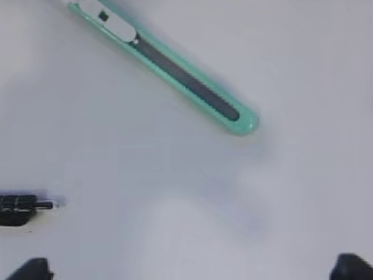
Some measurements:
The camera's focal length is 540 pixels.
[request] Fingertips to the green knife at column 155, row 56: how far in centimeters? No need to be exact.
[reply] Approx. 18 cm
